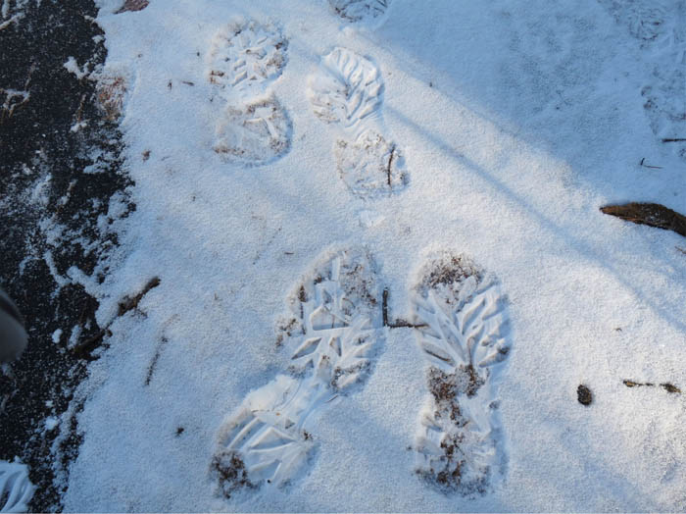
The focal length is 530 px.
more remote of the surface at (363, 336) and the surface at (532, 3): The surface at (532, 3)
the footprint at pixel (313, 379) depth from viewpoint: 551 millimeters
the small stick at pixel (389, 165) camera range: 629 millimeters
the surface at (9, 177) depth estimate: 626 millimeters
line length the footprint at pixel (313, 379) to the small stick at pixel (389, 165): 260 millimeters
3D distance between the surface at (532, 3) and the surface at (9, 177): 690 millimeters
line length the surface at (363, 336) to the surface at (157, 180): 298 millimeters
